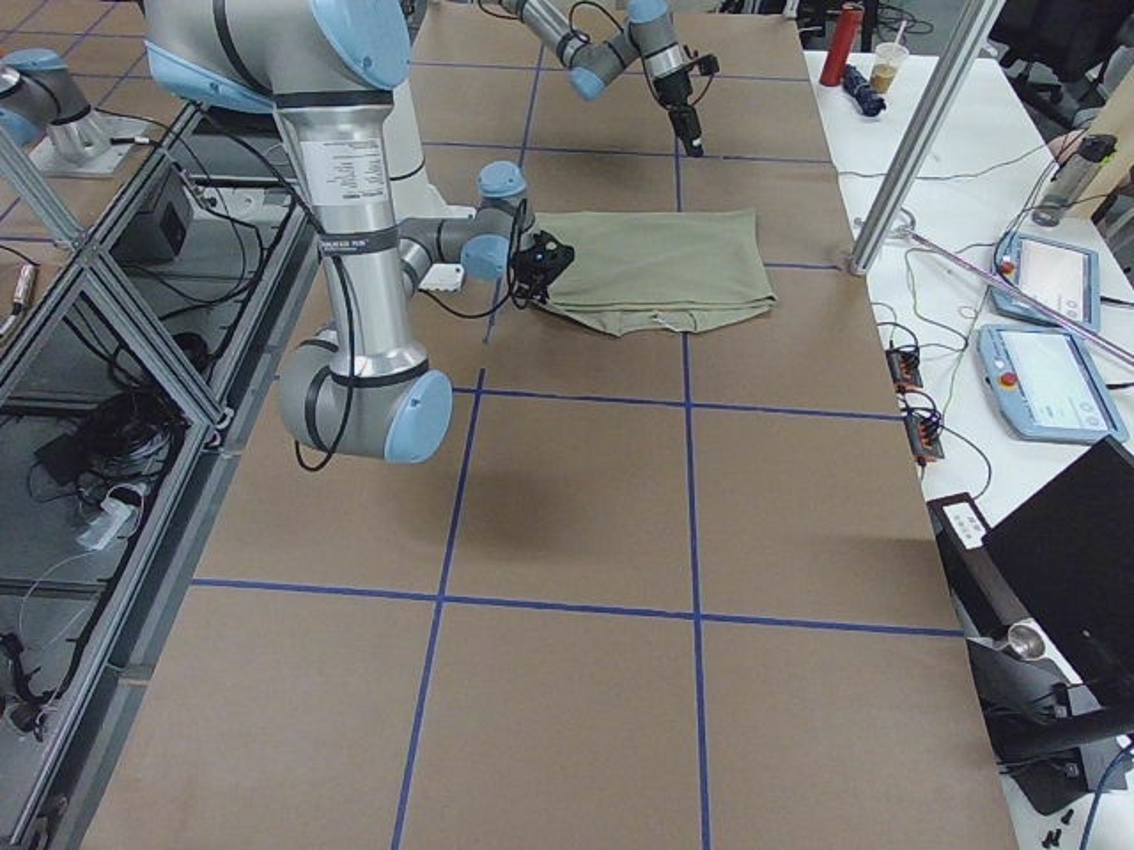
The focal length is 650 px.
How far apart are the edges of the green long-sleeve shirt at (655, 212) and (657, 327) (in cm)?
33.5
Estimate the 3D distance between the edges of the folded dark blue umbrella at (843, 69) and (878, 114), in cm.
21.2
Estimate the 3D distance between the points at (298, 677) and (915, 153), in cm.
135.5
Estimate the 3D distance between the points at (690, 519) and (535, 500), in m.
0.26
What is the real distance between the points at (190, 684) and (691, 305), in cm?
110.5
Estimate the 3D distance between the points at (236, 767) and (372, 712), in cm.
18.6
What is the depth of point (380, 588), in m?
1.03
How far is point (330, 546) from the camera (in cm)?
106.9
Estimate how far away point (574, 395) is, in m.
1.25
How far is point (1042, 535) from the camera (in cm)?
90.5
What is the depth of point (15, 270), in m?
1.45
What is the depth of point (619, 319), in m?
1.35
